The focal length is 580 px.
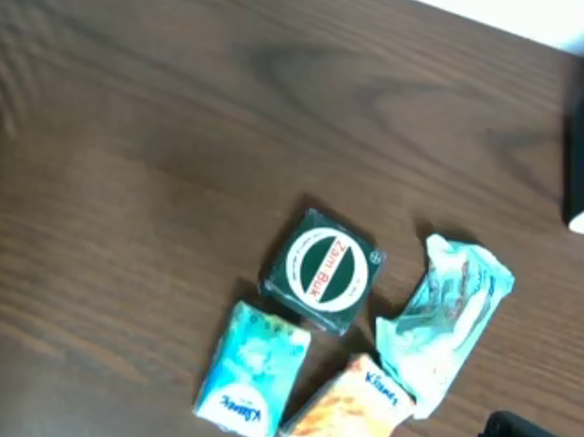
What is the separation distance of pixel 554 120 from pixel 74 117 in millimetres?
375

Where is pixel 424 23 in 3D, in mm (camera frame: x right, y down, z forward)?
(103, -157, 493)

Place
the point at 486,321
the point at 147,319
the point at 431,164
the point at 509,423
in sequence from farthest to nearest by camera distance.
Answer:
the point at 431,164
the point at 486,321
the point at 147,319
the point at 509,423

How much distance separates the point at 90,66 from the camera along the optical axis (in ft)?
1.34

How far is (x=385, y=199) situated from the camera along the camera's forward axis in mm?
441

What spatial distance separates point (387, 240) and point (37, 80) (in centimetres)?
27.9

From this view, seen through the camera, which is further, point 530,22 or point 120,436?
point 530,22

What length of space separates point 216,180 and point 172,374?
0.14 m

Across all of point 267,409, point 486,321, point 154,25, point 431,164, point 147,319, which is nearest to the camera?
point 267,409

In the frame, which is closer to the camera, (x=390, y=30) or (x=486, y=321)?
(x=486, y=321)

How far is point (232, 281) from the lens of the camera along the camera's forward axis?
1.292 feet

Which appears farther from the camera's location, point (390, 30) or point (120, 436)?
point (390, 30)

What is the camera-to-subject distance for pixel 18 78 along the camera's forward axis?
39.2cm

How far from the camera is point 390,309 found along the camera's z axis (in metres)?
0.42

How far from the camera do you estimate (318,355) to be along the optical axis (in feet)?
1.30

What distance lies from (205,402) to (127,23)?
0.28 metres

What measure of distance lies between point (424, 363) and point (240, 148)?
0.19 metres

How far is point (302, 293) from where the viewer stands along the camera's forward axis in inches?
14.91

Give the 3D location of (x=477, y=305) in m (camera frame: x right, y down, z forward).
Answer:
(0.117, 0.057, 0.392)

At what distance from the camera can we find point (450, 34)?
1.628ft

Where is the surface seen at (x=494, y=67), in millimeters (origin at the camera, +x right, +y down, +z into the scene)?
(159, -121, 498)

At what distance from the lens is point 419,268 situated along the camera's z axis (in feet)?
1.42

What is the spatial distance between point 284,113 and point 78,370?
23.7 cm
